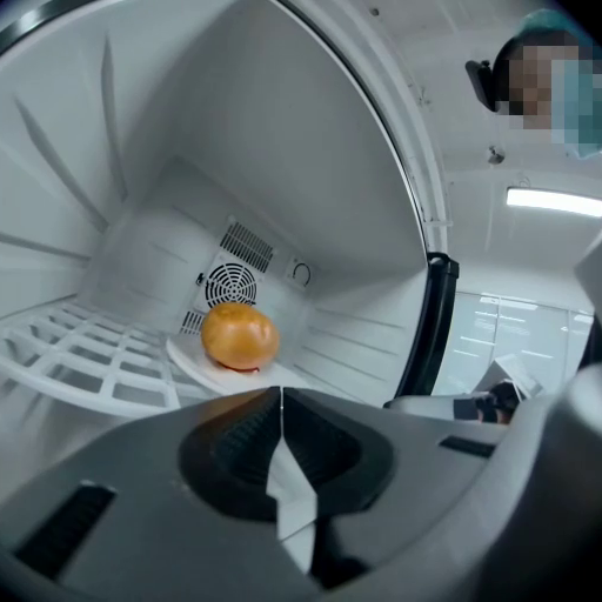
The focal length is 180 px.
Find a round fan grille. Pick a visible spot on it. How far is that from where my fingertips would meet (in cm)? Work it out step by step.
Where the fingertips would meet: at (296, 382), depth ≈ 11.0 cm
Round fan grille: at (231, 282), depth ≈ 25.5 cm
Ahead = object depth - fingertip depth = 25.5 - 11.0 = 14.5 cm
Right of the fingertips ≈ -8.7 cm
Down from the fingertips ≈ -8.0 cm
Straight-line distance = √(ahead² + right² + down²) = √(14.5² + (-8.7)² + (-8.0)²) = 18.7 cm
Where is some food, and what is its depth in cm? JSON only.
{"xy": [231, 327], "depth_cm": 14.2}
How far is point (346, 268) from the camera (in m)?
0.333
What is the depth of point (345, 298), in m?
0.320
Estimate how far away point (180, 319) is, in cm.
22.0
